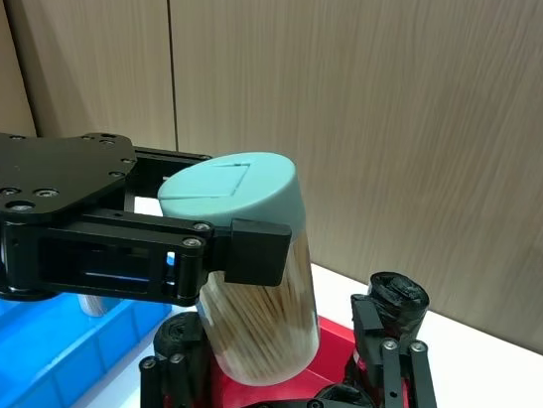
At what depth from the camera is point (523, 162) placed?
39.1 cm

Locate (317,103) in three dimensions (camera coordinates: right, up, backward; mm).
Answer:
(57, 124, -482)

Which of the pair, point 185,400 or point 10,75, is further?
point 10,75

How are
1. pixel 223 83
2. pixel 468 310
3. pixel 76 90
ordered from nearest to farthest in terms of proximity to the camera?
pixel 468 310 → pixel 223 83 → pixel 76 90

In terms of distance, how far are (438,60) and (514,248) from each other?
223 millimetres

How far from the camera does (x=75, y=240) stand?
99 mm

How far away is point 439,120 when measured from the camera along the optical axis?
417mm

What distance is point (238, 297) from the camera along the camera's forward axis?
0.13 meters

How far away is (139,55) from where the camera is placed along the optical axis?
599 millimetres

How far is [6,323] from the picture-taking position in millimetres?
447

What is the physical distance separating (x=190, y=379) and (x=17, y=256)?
0.07m

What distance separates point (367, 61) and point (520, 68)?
0.15 meters

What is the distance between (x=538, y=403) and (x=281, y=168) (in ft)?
1.48

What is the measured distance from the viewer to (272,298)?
0.13 m

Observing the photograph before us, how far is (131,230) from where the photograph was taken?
108mm

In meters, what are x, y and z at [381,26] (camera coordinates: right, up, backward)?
(0.117, 0.188, -0.408)

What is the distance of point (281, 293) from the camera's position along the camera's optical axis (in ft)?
0.42

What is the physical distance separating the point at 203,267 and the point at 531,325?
49.2 cm

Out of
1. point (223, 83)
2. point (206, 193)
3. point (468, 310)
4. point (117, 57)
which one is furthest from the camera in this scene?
point (117, 57)

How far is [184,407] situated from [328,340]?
28.6 cm

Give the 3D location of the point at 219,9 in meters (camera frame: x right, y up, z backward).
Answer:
(-0.067, 0.251, -0.498)

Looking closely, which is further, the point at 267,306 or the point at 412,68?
the point at 412,68

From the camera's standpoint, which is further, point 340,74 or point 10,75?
point 10,75
